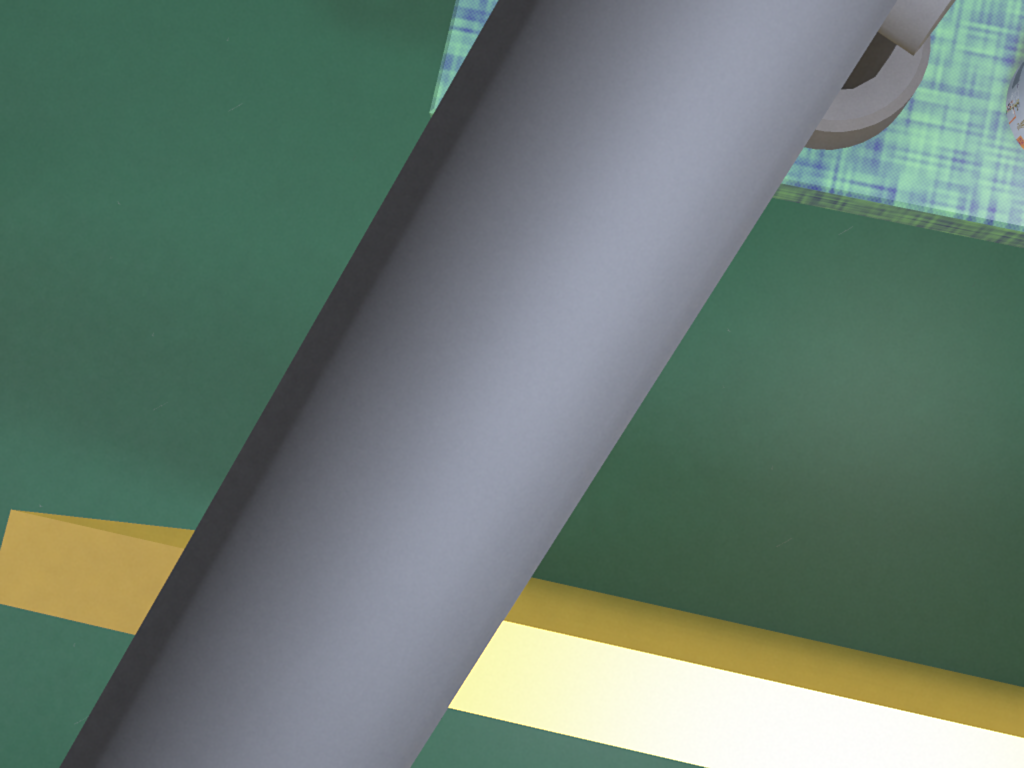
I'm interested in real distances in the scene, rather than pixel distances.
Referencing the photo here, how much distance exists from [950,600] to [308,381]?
1.206 m

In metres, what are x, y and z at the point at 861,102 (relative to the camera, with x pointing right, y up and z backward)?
(0.152, 0.122, -0.629)

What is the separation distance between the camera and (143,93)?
1416 millimetres

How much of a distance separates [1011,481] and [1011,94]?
0.753m

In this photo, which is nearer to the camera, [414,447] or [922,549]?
[414,447]

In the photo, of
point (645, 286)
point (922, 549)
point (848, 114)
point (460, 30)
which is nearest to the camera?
point (645, 286)

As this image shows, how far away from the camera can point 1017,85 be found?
0.639 meters

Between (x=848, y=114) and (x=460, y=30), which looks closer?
(x=848, y=114)

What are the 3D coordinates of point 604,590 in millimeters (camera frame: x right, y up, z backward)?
(85, -190, -1333)

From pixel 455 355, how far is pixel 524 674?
0.128m

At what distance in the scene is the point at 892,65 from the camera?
0.630 meters

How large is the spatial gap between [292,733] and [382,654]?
0.018 metres

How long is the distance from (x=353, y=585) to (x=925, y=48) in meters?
0.506

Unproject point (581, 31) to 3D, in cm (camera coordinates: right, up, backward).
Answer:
(0.9, 4.6, -18.8)

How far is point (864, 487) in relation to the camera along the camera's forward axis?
133.4cm

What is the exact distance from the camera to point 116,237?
1.399 m

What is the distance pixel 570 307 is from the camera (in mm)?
194

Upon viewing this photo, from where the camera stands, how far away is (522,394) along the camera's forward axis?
0.646 feet

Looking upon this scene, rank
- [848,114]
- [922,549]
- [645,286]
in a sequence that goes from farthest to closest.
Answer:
[922,549] → [848,114] → [645,286]

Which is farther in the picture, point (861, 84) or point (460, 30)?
point (460, 30)

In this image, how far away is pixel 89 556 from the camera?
0.312 m

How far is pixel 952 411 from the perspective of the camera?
1.340 meters

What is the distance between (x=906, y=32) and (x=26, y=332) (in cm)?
106.7
